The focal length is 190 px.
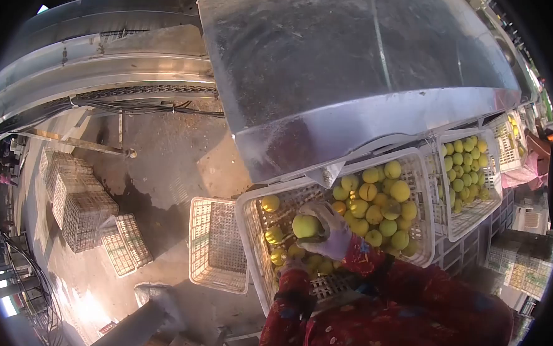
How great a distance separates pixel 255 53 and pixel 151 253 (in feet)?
6.598

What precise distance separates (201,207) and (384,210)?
0.960m

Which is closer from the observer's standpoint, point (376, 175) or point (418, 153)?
point (418, 153)

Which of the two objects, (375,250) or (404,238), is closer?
(375,250)

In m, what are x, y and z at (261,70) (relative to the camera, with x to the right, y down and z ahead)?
(-0.011, -0.078, 0.132)

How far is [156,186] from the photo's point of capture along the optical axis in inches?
57.87

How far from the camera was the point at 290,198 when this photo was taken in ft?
2.218

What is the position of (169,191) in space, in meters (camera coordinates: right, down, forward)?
(-0.906, 0.145, 1.449)

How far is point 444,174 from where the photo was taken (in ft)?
1.356

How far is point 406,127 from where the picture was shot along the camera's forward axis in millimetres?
153

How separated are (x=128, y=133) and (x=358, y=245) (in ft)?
7.017

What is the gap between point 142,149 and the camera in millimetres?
1471

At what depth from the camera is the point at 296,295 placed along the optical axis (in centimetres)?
38.7

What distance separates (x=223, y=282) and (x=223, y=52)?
3.917 feet

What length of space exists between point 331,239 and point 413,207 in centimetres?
33.0

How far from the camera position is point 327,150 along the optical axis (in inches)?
6.09

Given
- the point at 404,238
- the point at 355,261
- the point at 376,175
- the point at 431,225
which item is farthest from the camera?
the point at 376,175

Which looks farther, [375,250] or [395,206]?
[395,206]

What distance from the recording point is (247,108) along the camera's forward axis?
129mm

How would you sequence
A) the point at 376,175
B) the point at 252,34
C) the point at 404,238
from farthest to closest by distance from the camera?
the point at 376,175 > the point at 404,238 > the point at 252,34

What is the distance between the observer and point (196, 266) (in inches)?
39.95

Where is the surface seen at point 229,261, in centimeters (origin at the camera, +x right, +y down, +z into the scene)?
(-32.2, 60.4, 119.4)

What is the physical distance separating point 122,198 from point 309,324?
2.059 metres
